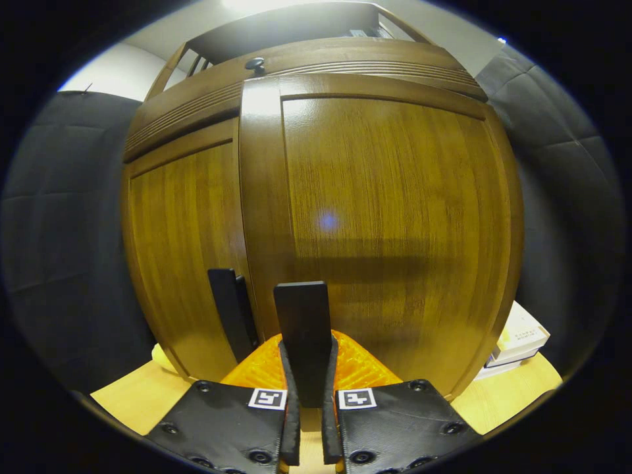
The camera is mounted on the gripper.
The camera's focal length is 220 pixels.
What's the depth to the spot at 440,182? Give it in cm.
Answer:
Looks like 18 centimetres.
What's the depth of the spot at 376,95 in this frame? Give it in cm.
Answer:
The depth is 17 centimetres.
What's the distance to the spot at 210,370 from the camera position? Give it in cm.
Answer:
It's about 26 centimetres away.
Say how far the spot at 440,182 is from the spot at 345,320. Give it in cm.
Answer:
They're about 18 centimetres apart.
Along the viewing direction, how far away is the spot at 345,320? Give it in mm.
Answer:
About 198 millimetres from the camera.
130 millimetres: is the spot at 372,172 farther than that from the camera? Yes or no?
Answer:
yes
